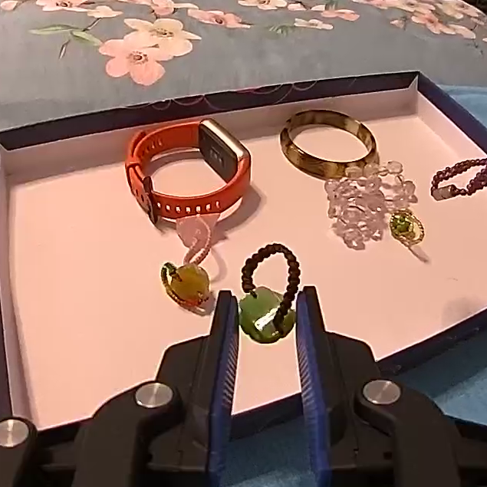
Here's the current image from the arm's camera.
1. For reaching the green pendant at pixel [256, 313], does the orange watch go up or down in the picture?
Down
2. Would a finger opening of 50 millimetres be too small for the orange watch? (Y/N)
Y
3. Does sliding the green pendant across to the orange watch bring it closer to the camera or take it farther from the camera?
Farther
